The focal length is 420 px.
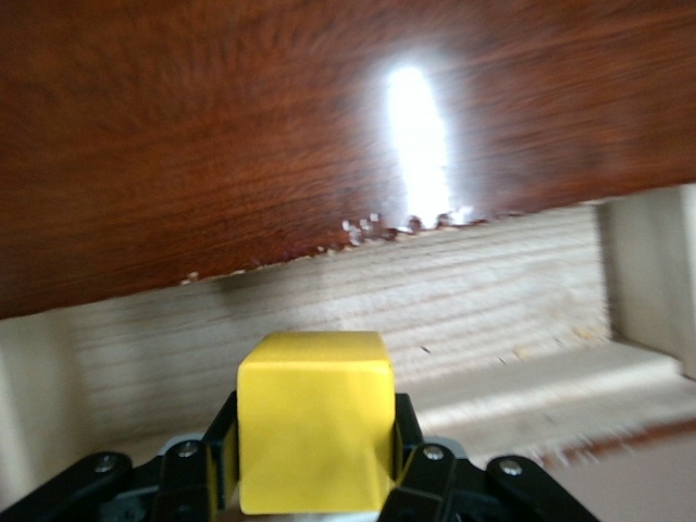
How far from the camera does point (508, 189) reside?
0.476 feet

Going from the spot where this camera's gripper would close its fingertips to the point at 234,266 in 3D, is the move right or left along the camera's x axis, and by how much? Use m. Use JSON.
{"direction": "left", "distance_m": 0.028}

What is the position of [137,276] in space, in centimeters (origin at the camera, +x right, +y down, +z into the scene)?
(-7.0, 0.5, 13.7)

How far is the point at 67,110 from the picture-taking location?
0.134m

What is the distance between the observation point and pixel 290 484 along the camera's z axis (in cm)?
13.0

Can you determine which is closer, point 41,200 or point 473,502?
point 473,502

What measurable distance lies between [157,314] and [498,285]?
0.187 metres

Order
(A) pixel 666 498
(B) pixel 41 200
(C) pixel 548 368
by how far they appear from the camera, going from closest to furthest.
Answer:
(B) pixel 41 200 < (C) pixel 548 368 < (A) pixel 666 498

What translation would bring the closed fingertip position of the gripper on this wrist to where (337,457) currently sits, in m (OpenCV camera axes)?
(0.007, 0.001, -0.033)

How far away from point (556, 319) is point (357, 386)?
0.159 meters

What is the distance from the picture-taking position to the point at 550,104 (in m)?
0.145

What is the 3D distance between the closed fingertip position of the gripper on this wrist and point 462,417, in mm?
75

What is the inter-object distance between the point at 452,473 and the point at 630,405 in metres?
0.134

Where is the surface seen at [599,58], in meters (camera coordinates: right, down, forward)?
(0.087, -0.072, 0.146)

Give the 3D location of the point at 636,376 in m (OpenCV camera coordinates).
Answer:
(0.143, 0.057, 0.208)

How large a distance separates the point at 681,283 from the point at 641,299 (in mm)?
26

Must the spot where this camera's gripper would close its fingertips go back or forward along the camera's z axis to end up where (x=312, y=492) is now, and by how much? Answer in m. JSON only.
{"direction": "back", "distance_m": 0.033}

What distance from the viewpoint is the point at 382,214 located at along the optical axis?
142 mm

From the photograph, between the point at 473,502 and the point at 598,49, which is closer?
the point at 473,502

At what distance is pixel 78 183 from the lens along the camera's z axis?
0.136 m

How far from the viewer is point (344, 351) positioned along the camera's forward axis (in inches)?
5.72

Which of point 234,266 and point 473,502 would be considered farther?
point 234,266

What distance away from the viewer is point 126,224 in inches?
5.39

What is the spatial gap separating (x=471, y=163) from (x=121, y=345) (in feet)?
0.645

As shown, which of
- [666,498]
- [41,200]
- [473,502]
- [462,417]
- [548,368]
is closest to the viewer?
[473,502]

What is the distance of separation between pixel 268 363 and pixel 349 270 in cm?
10.3

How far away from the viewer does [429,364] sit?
0.771 feet
